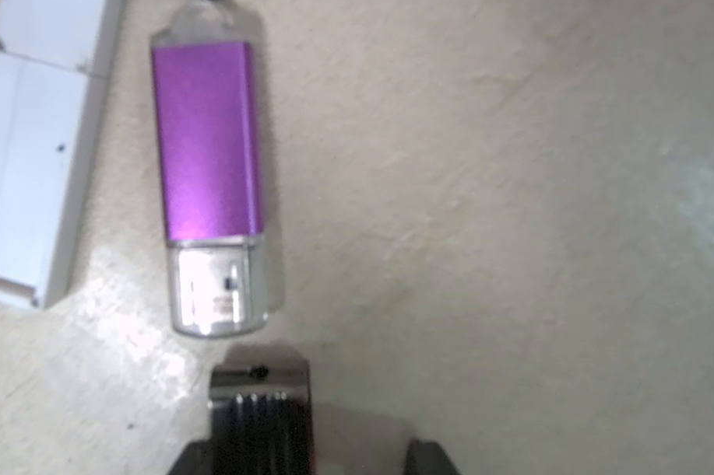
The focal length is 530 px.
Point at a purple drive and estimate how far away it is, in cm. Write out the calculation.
Location: (202, 52)
Edge pixels: (161, 171), (258, 165)
Size in pixels = √((258 − 161)² + (171 − 165)²) = 97 px
True size ≈ 1.7 cm
Depth = focal length × true size ÷ size in pixels = 530 × 1.7 ÷ 97 = 9.3 cm
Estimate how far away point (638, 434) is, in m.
0.097
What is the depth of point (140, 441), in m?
0.102
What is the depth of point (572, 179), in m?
0.095
